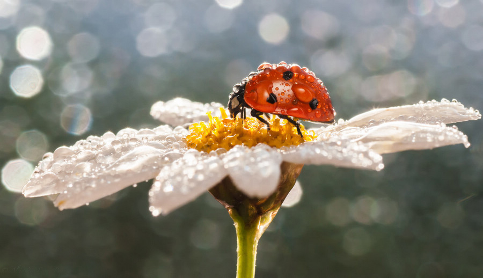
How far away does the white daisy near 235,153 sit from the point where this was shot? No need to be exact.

3 cm

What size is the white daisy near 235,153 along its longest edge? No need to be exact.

3 cm

